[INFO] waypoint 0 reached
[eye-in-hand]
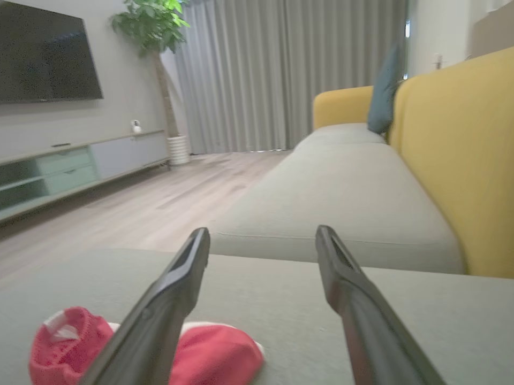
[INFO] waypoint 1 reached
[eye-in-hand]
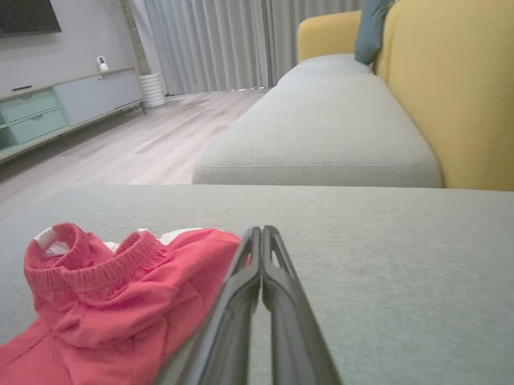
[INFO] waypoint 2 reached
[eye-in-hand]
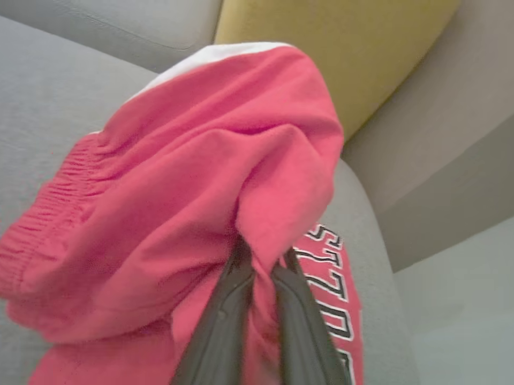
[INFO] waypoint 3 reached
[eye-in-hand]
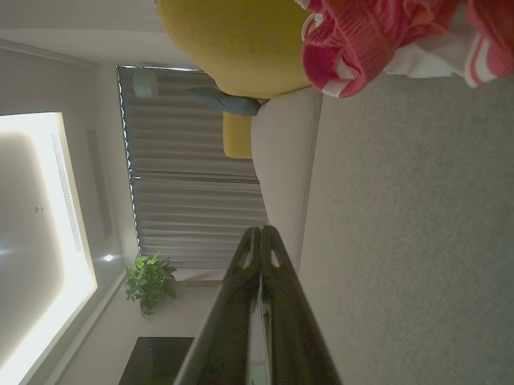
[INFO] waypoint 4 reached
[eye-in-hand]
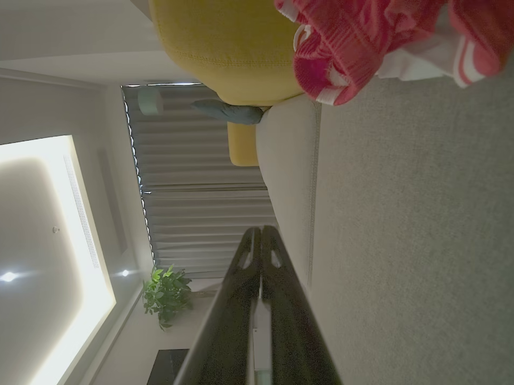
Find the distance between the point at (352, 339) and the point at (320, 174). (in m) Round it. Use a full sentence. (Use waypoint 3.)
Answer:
Measured in 3D, the distance from the point at (352, 339) to the point at (320, 174) is 0.2 m.
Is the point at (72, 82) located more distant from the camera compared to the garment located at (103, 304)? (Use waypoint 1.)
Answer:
yes
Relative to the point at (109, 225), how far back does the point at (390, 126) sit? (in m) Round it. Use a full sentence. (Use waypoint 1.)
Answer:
The point at (390, 126) is farther from the camera than the point at (109, 225) by 0.3 m.
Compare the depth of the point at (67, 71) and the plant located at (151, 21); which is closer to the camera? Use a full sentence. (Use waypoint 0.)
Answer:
Comparing how far the point at (67, 71) and the plant located at (151, 21) are from the camera, the nearer is the point at (67, 71).
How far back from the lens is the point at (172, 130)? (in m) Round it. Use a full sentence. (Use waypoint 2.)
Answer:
Relative to the camera, the point at (172, 130) sits at a depth of 0.1 m.
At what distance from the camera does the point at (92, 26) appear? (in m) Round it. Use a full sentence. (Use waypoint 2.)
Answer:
The z-distance from the camera to the point at (92, 26) is 0.4 m.
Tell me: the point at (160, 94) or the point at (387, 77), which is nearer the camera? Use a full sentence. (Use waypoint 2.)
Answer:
In the comparison between the point at (160, 94) and the point at (387, 77), the closer to the camera is the point at (160, 94).
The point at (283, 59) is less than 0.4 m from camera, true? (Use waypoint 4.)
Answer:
no
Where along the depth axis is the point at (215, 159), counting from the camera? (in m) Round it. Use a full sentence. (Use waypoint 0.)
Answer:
The estimated depth of the point at (215, 159) from the camera is 3.7 m.
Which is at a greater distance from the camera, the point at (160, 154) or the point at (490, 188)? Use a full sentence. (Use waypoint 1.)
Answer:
Between the point at (160, 154) and the point at (490, 188), the one lying at greater depth is the point at (160, 154).
